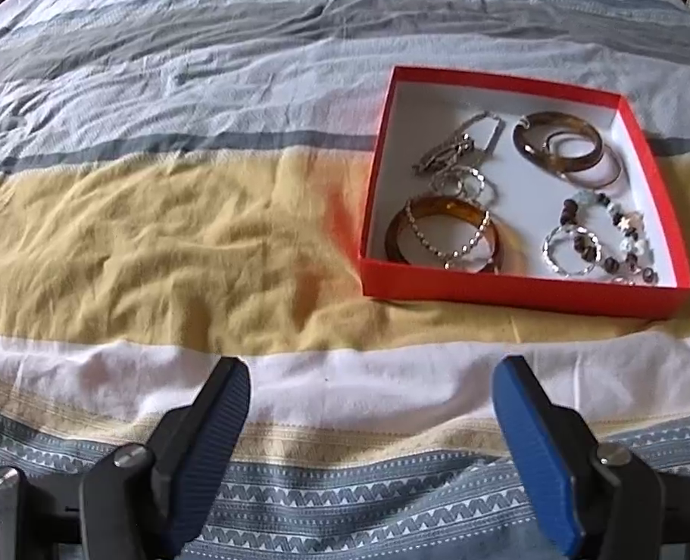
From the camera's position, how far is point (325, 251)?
0.962 feet

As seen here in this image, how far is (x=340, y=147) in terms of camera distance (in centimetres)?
35.2

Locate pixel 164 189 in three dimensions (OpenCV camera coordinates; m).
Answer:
(-0.138, -0.066, 0.331)

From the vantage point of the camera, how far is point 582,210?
0.31 m

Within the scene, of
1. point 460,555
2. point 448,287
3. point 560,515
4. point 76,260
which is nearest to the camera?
point 560,515

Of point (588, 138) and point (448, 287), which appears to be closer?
point (448, 287)

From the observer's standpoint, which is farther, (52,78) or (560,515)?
(52,78)

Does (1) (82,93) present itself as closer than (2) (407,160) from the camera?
No

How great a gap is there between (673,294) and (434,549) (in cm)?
19.7

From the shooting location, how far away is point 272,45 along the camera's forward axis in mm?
471

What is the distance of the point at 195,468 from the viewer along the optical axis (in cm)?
8.0

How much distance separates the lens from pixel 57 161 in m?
0.37

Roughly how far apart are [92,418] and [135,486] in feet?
0.61

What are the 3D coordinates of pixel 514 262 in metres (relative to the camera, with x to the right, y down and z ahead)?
(0.109, -0.010, 0.286)

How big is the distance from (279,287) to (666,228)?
0.26 metres

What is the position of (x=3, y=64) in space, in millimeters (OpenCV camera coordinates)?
(-563, -330, 542)

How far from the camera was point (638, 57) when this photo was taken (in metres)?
0.44

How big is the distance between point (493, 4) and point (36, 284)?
62.3cm

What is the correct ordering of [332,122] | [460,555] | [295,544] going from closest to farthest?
[460,555], [295,544], [332,122]

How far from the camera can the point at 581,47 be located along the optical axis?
437 millimetres

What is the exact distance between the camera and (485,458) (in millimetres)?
200

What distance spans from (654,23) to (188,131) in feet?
2.29

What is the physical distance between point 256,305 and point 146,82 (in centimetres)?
32.7
